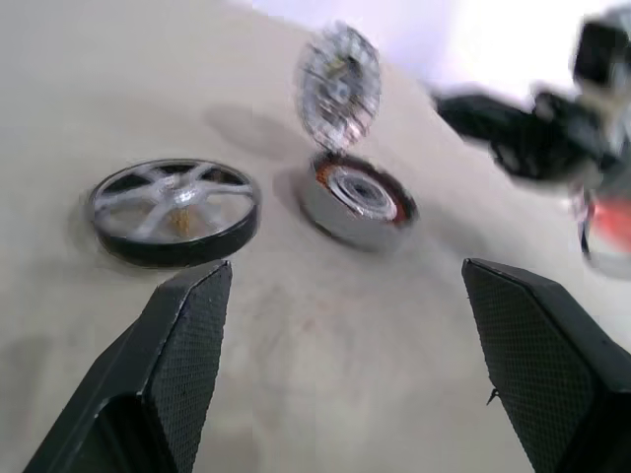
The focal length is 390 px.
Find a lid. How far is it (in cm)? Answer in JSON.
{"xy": [339, 84], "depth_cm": 29.1}
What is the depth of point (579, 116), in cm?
24.3
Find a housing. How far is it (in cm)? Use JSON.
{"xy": [358, 197], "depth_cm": 27.6}
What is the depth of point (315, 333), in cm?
19.8
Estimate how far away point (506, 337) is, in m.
0.08
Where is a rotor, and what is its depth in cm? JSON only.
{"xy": [175, 210], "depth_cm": 19.3}
